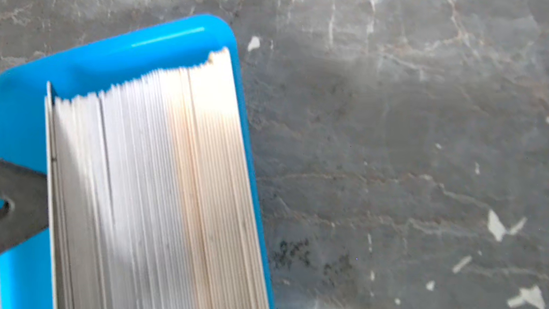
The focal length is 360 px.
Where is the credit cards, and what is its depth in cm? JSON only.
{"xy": [158, 225], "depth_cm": 10.5}
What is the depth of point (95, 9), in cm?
17.3
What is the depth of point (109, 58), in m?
0.127
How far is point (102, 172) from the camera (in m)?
0.112
